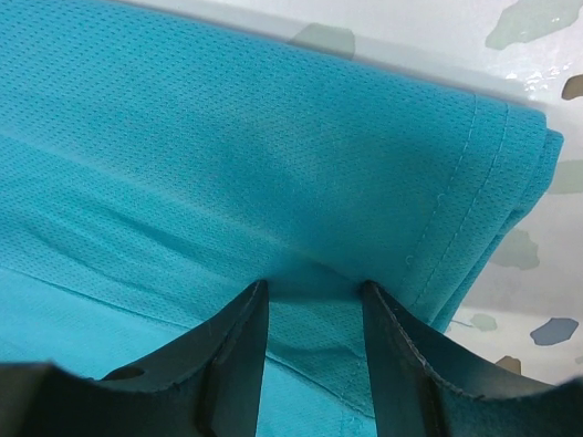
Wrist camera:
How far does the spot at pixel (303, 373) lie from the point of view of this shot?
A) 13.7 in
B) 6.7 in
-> B
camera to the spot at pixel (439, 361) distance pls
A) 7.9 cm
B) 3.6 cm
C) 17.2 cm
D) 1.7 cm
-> A
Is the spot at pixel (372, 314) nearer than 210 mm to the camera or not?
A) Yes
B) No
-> A
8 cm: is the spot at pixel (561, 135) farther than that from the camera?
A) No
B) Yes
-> B
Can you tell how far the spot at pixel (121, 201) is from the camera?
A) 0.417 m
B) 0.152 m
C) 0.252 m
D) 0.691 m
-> B
